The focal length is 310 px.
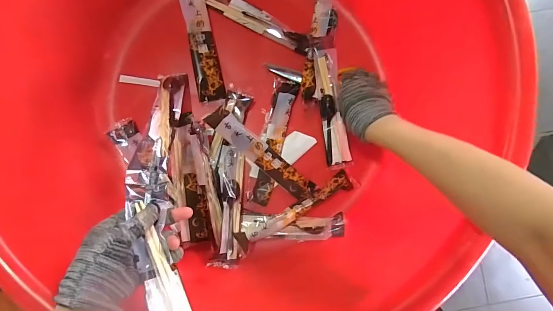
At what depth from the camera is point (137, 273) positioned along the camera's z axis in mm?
337

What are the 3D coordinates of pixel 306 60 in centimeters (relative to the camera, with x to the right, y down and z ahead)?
(5.3, -17.1, 55.6)

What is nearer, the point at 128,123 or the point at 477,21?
the point at 477,21

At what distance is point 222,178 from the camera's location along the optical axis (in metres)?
0.538

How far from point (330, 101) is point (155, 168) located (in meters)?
0.317

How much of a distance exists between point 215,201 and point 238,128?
0.430 ft

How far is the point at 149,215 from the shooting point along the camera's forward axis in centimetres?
35.3

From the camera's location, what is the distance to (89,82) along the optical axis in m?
0.523

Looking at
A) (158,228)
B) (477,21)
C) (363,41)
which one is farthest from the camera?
(363,41)

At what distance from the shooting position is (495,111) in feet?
1.271

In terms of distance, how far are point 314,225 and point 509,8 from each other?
40.9cm

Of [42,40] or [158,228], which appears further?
[42,40]

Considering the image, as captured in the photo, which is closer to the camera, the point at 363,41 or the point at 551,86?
the point at 363,41

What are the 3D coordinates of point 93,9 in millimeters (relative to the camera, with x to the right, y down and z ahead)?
(-294, -235, 494)

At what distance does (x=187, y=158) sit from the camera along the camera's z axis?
0.534 meters

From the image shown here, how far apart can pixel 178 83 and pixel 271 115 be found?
0.173 m

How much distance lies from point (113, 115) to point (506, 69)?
592mm

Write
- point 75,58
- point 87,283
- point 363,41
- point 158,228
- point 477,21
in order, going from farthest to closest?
point 363,41, point 75,58, point 477,21, point 158,228, point 87,283

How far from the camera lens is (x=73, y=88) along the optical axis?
0.501m

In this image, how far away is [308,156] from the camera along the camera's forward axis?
56.2cm

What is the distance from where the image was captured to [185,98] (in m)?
0.549

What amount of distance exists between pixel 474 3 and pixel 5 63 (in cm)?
61.4

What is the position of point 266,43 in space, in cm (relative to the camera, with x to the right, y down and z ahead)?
(-1.9, -20.5, 56.4)
